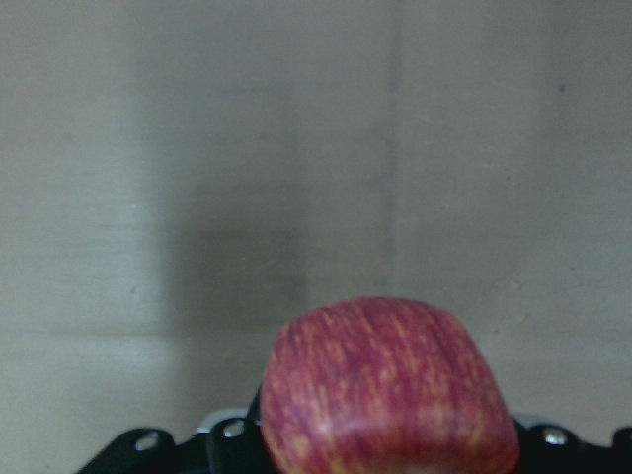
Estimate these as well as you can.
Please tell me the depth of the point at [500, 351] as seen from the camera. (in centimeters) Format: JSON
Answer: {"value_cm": 19.8}
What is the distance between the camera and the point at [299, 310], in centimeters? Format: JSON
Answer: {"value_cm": 19.8}
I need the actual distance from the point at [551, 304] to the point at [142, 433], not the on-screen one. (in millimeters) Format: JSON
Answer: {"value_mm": 162}
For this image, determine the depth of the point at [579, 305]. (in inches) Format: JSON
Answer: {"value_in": 7.5}
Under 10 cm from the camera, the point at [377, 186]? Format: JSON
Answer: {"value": false}
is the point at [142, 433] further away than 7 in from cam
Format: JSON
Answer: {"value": false}
